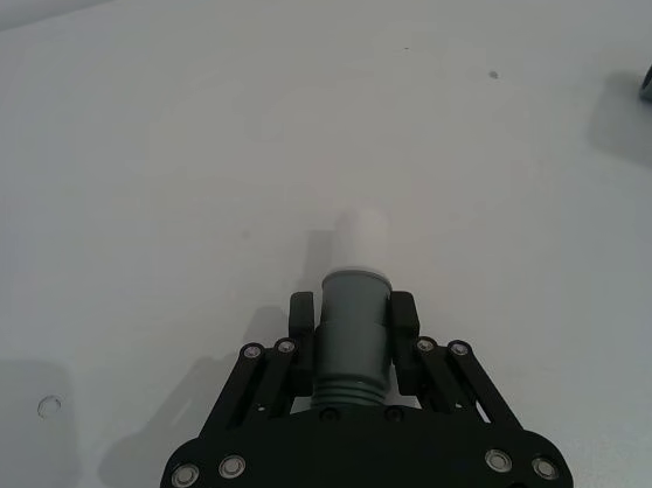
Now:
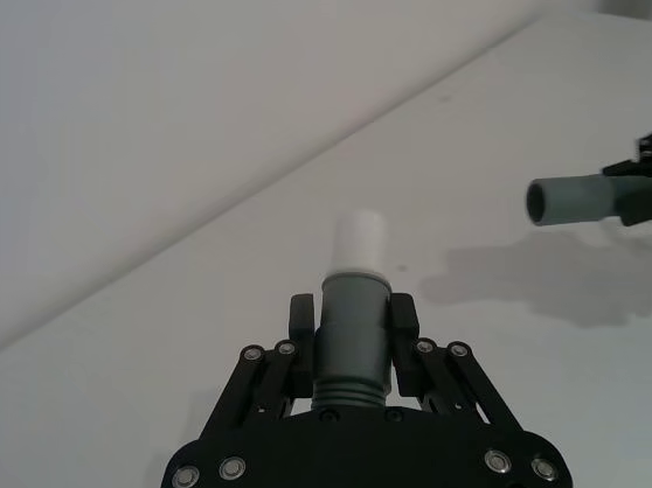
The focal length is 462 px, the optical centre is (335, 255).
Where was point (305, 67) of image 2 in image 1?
out of view
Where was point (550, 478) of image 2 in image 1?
on the gripper
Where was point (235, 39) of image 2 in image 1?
out of view
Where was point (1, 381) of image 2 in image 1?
out of view
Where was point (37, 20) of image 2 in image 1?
out of view
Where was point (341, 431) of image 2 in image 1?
on the gripper
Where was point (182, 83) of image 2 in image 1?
out of view
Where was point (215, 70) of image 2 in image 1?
out of view
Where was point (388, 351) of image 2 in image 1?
on the gripper
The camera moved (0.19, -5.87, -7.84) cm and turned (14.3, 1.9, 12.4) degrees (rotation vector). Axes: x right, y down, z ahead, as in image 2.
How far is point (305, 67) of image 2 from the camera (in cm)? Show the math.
In image 1: out of view, so can't triangulate
Estimated depth ~ 43.2 cm
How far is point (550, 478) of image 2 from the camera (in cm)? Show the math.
In image 1: it moves with the camera, so can't triangulate
Estimated depth ~ 9.8 cm
